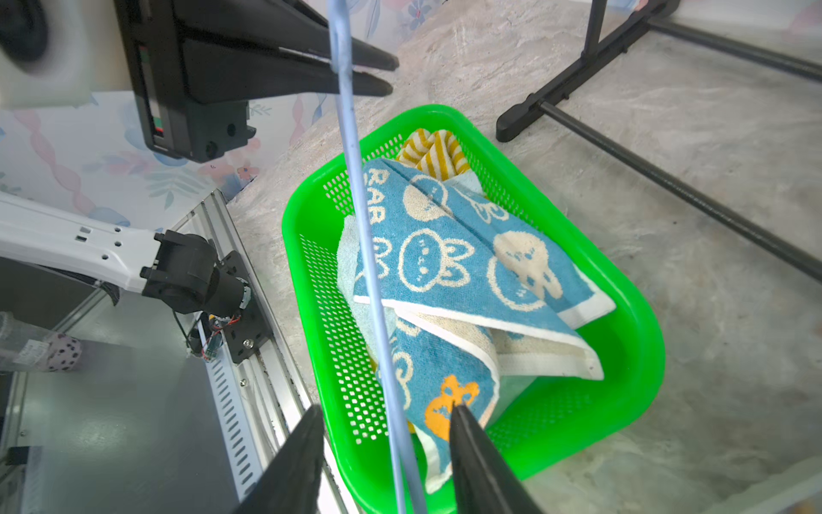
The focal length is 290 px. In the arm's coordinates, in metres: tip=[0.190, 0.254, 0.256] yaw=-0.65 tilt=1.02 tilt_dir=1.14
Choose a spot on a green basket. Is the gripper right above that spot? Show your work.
Green basket: pixel (623, 356)
Spot straight below the gripper: (404, 423)
Gap right in the picture ≈ 0.120 m
Gap up in the picture ≈ 0.044 m
Picture right, in the arm's axes = (cos(yaw), sin(yaw)) = (cos(-0.65), sin(-0.65)) = (0.796, -0.605)
Picture up, in the arm's axes = (-sin(yaw), cos(yaw)) = (0.605, 0.796)
Move = gap right × picture right + gap up × picture up = 0.120 × (0.796, -0.605) + 0.044 × (0.605, 0.796) = (0.122, -0.038) m
Target = tip + move = (0.190, 0.254) + (0.122, -0.038) = (0.312, 0.216) m
Distance to move = √(0.122² + (-0.038)²) = 0.128 m
Lined up (within 0.02 m)? 0.128 ≥ 0.02, so no
